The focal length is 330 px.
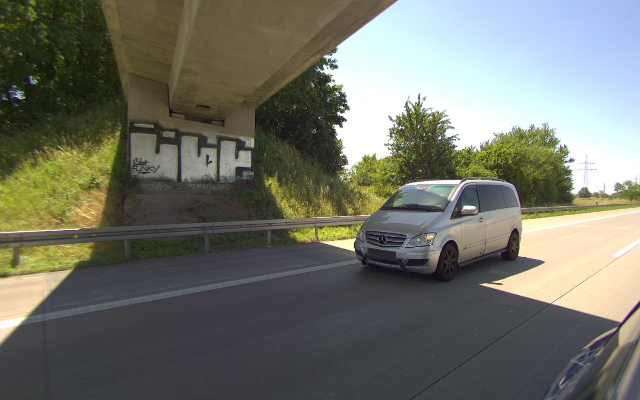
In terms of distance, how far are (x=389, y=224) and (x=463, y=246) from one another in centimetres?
141

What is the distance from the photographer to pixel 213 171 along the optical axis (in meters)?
16.0

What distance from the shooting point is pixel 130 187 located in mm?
12964

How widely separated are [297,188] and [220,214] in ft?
14.6

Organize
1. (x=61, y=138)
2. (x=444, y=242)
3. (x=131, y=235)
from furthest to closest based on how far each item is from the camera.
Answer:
(x=61, y=138) → (x=131, y=235) → (x=444, y=242)

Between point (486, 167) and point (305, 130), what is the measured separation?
698 inches

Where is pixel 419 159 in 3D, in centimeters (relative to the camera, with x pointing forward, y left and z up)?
(3148, -986, 340)

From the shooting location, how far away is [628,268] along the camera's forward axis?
6831 mm

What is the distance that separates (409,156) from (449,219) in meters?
25.9

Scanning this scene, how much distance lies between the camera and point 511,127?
2084 inches

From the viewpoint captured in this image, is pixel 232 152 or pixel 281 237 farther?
pixel 232 152

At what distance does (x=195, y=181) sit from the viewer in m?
15.0

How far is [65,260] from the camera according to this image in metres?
7.32

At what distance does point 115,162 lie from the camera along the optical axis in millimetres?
13252

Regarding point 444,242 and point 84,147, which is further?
point 84,147

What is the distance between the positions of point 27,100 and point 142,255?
702 inches

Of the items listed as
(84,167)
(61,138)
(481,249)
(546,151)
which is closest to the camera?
(481,249)

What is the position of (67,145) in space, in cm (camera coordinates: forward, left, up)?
(1458, 1095, 217)

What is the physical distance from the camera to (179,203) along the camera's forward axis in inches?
501

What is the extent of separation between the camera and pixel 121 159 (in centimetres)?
1373

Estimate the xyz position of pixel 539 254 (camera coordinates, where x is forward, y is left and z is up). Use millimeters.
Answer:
(8488, -5743, -1447)

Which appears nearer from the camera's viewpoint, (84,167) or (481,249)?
(481,249)

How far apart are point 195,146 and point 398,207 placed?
1132 centimetres
